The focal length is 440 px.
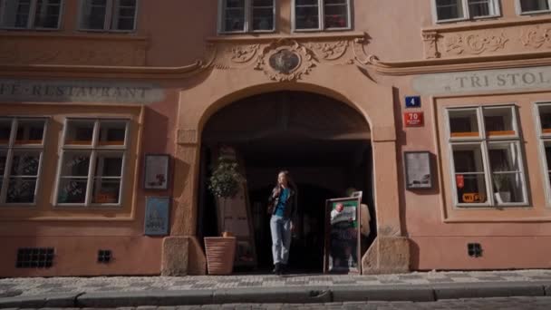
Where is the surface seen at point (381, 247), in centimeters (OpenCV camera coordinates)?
(194, 167, 805)

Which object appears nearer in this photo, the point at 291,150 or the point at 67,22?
the point at 67,22

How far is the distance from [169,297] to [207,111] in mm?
4162

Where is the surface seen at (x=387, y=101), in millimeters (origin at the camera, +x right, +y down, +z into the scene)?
(2221, -1052, 8797)

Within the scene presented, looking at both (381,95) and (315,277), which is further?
(381,95)

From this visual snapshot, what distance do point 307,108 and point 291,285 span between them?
162 inches

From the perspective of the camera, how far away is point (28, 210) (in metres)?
8.40

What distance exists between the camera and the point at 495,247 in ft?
26.0

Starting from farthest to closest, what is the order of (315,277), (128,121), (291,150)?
(291,150), (128,121), (315,277)

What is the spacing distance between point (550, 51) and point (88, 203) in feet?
30.6

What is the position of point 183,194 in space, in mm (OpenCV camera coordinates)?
(-1767, 757, 8516)

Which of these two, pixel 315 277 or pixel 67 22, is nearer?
pixel 315 277

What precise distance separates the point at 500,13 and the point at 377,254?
17.9 ft

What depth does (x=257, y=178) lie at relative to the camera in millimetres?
12562

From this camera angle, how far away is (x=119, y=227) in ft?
27.4

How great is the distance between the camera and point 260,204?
41.0 ft

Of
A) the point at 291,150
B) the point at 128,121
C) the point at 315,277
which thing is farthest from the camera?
the point at 291,150

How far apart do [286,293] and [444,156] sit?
171 inches

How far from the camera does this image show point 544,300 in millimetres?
5688

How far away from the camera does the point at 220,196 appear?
27.7ft

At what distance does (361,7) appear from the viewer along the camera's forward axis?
30.8ft

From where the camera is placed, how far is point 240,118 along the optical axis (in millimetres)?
9469

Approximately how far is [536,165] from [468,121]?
4.75ft
